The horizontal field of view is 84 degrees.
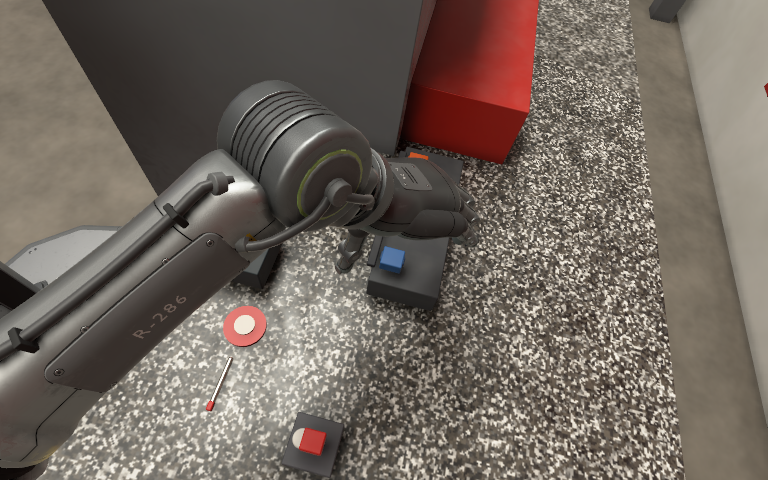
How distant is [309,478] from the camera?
20.15 inches

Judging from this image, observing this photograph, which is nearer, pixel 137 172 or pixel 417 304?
pixel 417 304

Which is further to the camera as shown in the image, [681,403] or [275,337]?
[681,403]

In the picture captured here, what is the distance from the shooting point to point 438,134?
776 mm

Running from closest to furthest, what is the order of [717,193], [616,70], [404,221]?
1. [404,221]
2. [616,70]
3. [717,193]

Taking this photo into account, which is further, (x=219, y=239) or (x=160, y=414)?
(x=160, y=414)

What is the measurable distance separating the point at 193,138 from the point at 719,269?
213.0 cm

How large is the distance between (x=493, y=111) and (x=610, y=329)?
0.392 metres

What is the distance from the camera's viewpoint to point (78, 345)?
211mm

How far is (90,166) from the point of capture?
1783mm

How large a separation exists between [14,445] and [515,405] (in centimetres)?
53.4

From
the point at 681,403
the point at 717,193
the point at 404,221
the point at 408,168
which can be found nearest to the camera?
the point at 404,221

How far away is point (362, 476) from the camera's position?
20.42 inches

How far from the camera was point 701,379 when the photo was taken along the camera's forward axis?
1.592m

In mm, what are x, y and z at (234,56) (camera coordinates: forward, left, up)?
(679, 239, 293)

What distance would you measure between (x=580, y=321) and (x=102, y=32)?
2.956ft

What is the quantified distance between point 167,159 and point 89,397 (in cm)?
85.3

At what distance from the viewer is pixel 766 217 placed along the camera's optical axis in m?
1.761

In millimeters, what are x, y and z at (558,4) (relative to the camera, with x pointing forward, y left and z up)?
(1109, -456, 615)

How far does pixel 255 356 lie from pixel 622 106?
0.898 meters

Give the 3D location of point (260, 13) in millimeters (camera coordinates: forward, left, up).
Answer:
(604, 176, 322)

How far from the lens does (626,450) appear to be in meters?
0.567

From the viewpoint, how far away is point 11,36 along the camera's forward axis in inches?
83.56
